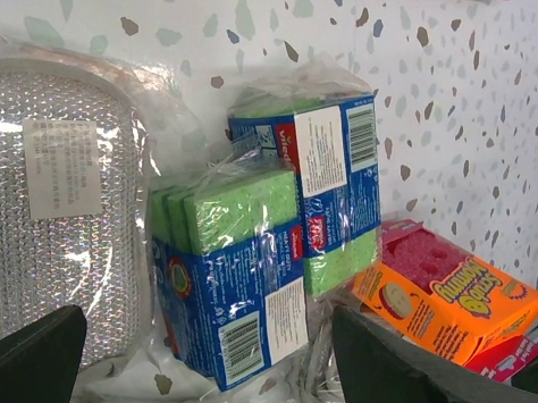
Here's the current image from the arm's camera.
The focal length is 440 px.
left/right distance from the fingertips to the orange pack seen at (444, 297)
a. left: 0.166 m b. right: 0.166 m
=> b
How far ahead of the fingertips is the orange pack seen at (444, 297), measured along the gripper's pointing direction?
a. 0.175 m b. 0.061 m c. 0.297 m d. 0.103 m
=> d
